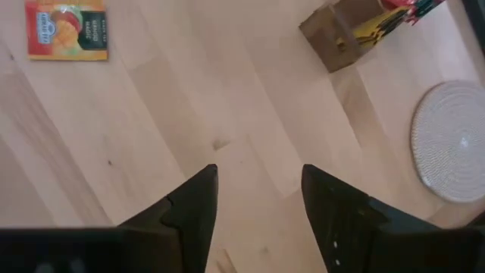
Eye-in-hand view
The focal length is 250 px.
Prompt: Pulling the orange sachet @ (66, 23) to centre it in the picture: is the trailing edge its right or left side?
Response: left

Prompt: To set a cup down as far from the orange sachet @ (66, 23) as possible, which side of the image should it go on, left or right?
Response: right

